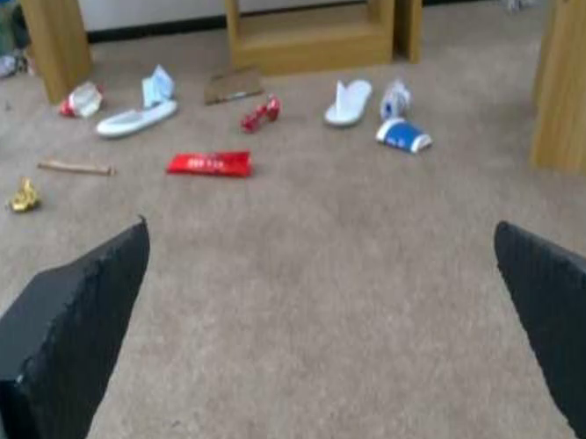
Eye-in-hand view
* **deeper object, point (436, 111) vs point (242, 164):** Point (436, 111).
* **deeper object, point (373, 165) vs point (70, 125):** Point (70, 125).
* **deeper object, point (264, 405) vs point (292, 74):** Point (292, 74).
* **depth reading for point (159, 103):** 1.43 m.
* **true distance point (242, 164) to point (159, 103):** 0.53 m.
* **dist point (70, 125) to point (436, 111):** 1.16 m.
